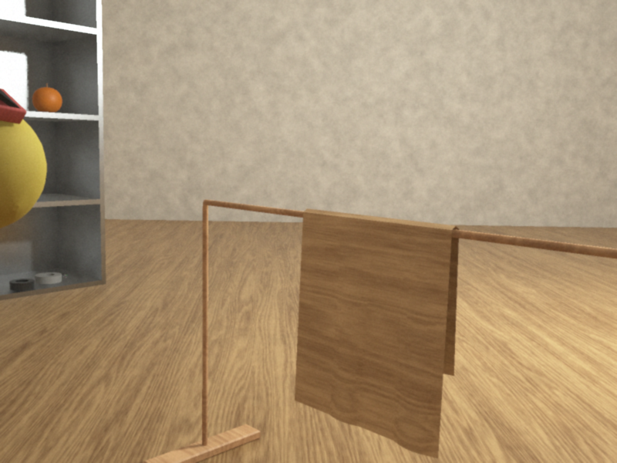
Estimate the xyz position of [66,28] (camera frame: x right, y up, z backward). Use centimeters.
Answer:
(-61.7, 51.7, -164.5)

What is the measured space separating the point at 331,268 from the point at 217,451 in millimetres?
335

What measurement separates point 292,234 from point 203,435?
2.146 m

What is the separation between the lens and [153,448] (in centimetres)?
83.2

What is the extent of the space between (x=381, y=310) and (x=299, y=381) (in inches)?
5.41

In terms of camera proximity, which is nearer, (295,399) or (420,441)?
(420,441)

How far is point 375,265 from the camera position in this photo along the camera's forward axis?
0.591 metres

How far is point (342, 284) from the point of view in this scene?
620 millimetres

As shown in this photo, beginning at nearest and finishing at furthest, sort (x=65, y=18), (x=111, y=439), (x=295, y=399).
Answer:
(x=295, y=399)
(x=111, y=439)
(x=65, y=18)

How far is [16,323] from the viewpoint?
1390 millimetres

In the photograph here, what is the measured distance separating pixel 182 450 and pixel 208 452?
3.3 cm

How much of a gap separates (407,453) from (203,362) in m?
0.289

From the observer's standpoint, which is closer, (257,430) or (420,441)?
(420,441)

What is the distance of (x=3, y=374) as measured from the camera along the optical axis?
1.084 metres

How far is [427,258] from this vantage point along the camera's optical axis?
0.549m

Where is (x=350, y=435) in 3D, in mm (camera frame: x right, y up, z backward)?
(58, -280, -883)

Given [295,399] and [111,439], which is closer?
[295,399]

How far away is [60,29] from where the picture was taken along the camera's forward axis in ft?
5.429

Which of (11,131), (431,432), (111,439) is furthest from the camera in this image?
(111,439)

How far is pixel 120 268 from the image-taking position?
80.39 inches

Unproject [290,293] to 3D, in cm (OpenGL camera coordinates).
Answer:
(-4.9, -16.8, -173.9)

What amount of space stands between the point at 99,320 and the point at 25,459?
649 mm

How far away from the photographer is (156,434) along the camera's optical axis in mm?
874
